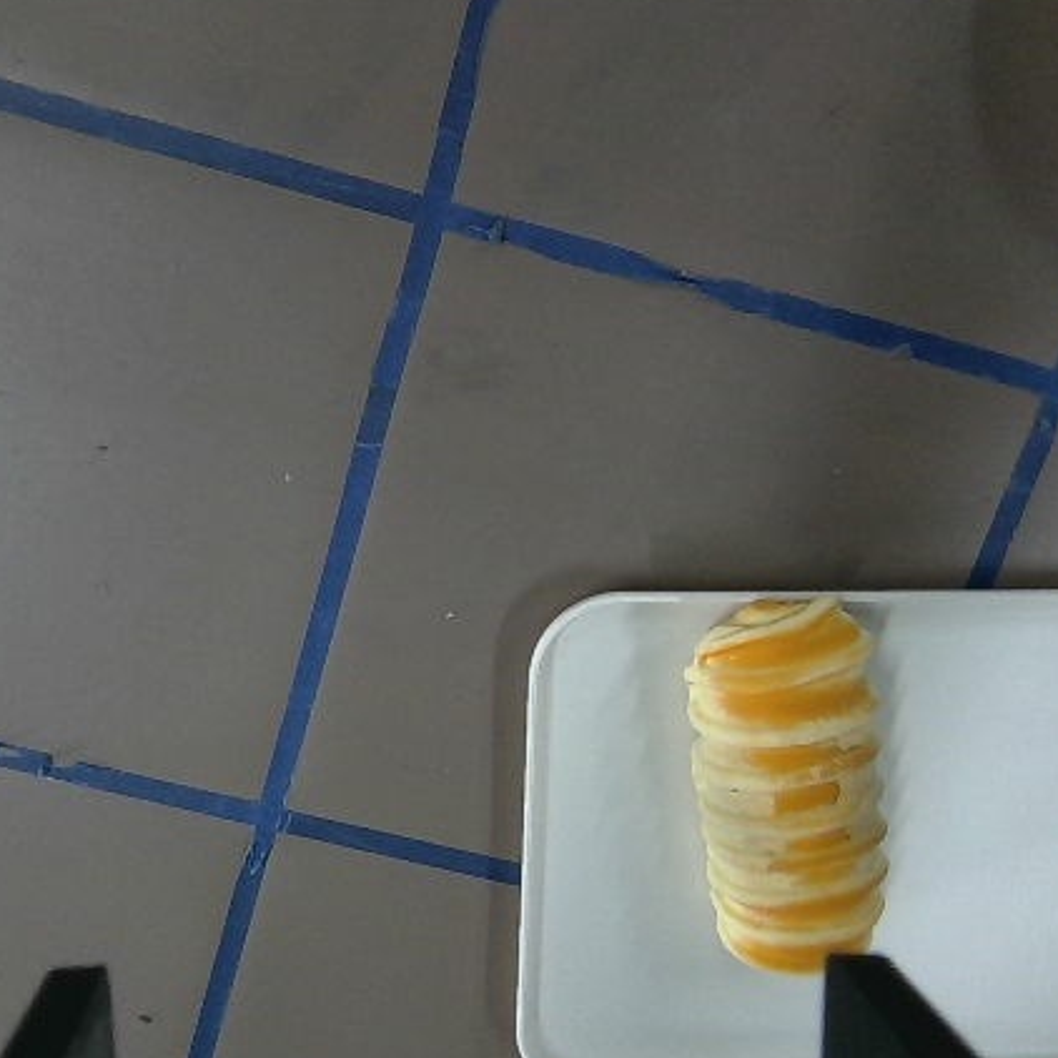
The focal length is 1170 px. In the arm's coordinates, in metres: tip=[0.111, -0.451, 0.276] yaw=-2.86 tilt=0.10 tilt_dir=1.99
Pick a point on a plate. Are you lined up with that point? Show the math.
Plate: at (1024, 765)
Going straight down, the gripper lands at: (397, 565)
Offset right in the picture ≈ 0.244 m
Offset up in the picture ≈ -0.086 m
Picture right, in the arm's axes = (cos(yaw), sin(yaw)) = (cos(-2.86), sin(-2.86)) = (-0.961, -0.278)
Picture up, in the arm's axes = (-sin(yaw), cos(yaw)) = (0.278, -0.961)
Move = offset right × picture right + offset up × picture up = 0.244 × (-0.961, -0.278) + (-0.086) × (0.278, -0.961) = (-0.258, 0.015) m
Target = tip + move = (0.111, -0.451) + (-0.258, 0.015) = (-0.147, -0.436) m
Distance to move = √((-0.258)² + 0.015²) = 0.258 m
Lined up (within 0.02 m)? 0.258 ≥ 0.02, so no
